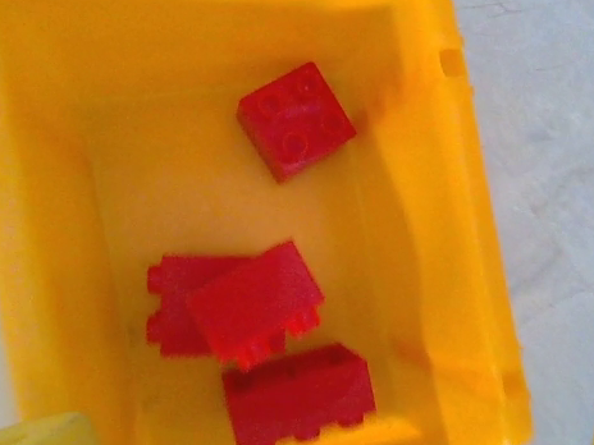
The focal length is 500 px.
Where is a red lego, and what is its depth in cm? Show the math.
Pixel: (293, 119)
Edge pixels: (255, 144), (335, 96)
Size in the image = sqrt((335 - 255)**2 + (144 - 96)**2) = 93 px
Actual size ~ 3.4 cm
Distance from the camera = focal length * actual size / size in the image = 500 * 3.4 / 93 = 18.3 cm
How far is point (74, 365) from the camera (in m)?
0.117
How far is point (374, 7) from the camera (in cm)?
14.7
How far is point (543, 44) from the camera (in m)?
0.231
